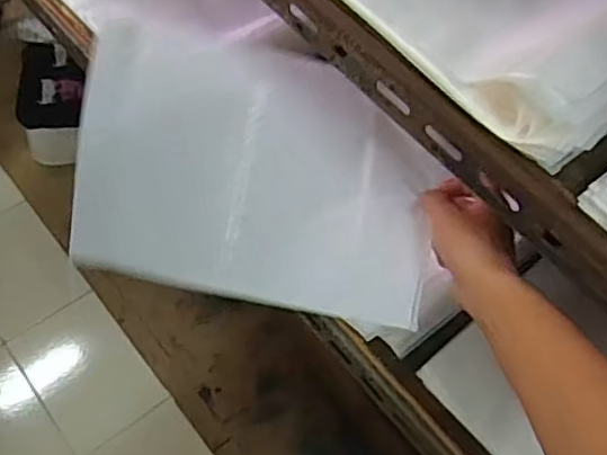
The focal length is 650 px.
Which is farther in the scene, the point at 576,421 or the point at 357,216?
the point at 357,216

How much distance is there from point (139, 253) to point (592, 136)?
40.1cm

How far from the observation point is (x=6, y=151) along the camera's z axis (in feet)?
5.349

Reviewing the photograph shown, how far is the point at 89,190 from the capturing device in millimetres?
625

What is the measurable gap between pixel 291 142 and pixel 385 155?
0.286 feet

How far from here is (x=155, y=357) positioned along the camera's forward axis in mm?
1335

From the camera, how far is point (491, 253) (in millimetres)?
480

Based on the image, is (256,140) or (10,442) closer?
(256,140)

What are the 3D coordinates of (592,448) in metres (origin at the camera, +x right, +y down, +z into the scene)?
(0.168, 0.129, 0.391)

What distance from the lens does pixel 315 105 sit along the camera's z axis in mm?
605

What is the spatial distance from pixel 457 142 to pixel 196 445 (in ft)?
3.288

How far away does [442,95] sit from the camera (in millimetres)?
444

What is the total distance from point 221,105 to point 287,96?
2.50 inches

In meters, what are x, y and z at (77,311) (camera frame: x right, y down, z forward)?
(-0.515, 0.191, 1.437)

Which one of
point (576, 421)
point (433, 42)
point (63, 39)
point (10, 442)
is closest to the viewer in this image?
point (576, 421)

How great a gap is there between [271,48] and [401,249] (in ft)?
0.761

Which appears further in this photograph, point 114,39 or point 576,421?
point 114,39

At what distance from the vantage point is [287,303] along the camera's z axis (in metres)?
0.581

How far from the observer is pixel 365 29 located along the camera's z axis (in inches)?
18.59

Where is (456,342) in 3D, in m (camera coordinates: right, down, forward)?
(0.147, 0.112, 0.639)

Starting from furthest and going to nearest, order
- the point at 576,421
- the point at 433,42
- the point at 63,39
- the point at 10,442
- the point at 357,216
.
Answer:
the point at 10,442, the point at 63,39, the point at 357,216, the point at 433,42, the point at 576,421

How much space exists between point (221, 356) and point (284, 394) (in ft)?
0.512

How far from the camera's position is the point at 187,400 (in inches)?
51.39
